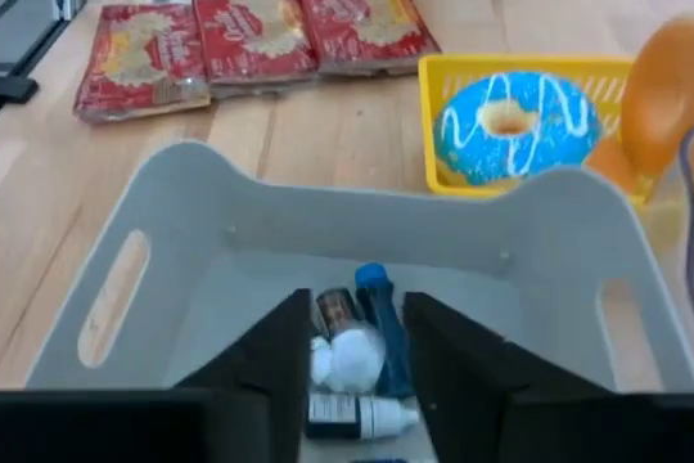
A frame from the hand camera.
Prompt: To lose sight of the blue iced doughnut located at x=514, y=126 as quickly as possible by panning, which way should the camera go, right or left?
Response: Left

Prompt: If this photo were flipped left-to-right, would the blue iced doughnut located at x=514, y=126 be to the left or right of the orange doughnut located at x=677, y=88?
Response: Right

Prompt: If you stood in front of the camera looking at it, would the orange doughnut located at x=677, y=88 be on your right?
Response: No

